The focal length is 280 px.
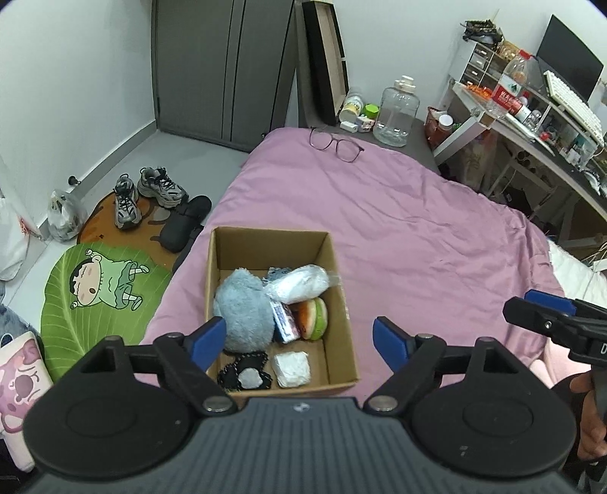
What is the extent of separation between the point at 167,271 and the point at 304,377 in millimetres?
760

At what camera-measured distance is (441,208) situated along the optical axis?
0.614 metres

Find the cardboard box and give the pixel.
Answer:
[220, 266]

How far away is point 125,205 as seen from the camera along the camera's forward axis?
945 millimetres

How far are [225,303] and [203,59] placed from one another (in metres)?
1.317

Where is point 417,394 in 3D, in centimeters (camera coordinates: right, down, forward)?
(3.2, 3.9, 6.5)

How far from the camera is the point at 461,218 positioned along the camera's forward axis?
1.991ft

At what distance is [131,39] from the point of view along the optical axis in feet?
2.861

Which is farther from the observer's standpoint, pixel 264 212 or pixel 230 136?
pixel 230 136

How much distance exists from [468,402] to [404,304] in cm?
41.1

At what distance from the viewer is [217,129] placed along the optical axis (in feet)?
4.513

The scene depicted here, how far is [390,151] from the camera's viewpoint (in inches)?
28.20

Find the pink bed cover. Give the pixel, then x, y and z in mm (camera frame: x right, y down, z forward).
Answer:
(417, 228), at (247, -51, 555)

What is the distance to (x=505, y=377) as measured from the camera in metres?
0.059

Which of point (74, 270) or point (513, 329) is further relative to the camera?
point (74, 270)

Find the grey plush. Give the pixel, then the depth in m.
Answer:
(245,308), 0.311 m

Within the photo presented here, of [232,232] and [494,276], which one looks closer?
[232,232]

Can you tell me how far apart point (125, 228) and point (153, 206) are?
0.167 meters

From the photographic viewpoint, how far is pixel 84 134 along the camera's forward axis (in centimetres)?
91.5

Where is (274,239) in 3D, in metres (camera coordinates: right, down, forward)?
(-0.034, -0.017, 0.379)
